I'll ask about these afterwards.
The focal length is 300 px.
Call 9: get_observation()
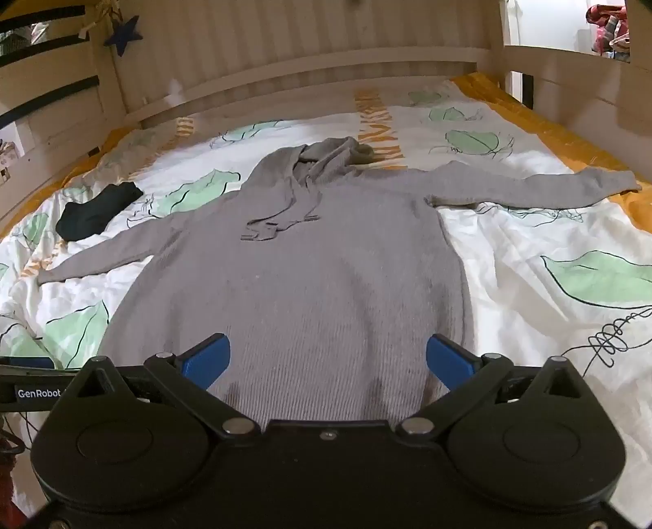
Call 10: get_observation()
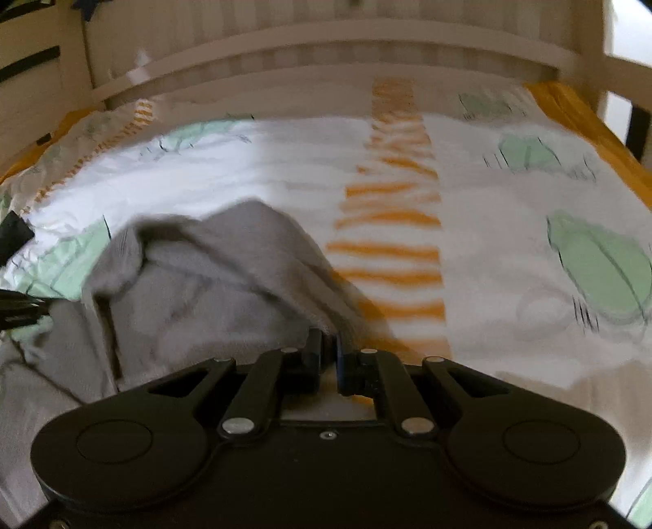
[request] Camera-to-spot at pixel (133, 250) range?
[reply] 197 millimeters.
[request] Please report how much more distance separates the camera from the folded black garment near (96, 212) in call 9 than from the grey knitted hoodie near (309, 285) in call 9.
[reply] 283 millimeters.
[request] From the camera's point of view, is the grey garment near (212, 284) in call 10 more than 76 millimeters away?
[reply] Yes.
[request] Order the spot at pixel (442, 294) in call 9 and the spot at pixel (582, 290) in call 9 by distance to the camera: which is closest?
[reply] The spot at pixel (582, 290) in call 9.
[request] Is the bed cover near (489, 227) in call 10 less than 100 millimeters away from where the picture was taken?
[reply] No.
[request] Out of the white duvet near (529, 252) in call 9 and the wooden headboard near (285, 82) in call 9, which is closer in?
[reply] The white duvet.
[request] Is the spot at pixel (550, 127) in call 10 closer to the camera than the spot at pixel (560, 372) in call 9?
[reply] No.
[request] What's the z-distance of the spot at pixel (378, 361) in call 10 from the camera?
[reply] 90 millimeters.
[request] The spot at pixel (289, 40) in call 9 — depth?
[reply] 995 millimeters.
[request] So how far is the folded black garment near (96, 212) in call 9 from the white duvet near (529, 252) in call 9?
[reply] 851 millimeters.
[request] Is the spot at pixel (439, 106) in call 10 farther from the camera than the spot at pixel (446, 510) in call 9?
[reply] Yes.
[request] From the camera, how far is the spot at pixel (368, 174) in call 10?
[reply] 322 millimeters.
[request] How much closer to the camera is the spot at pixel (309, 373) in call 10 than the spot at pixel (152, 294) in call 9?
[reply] 239 millimeters.
